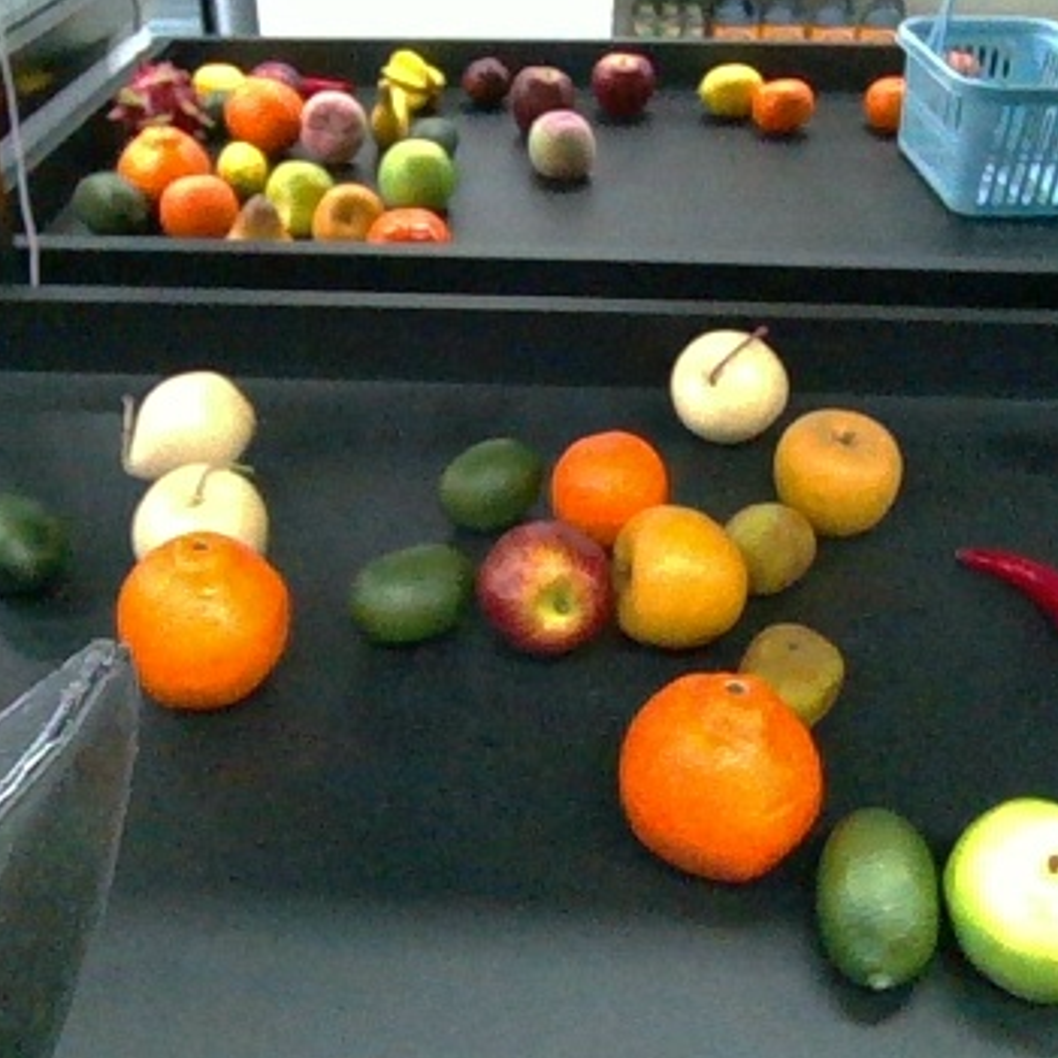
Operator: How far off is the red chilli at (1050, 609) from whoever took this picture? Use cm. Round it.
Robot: 75 cm
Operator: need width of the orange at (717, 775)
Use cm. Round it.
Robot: 10 cm
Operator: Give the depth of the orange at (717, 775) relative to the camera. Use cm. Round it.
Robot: 56 cm
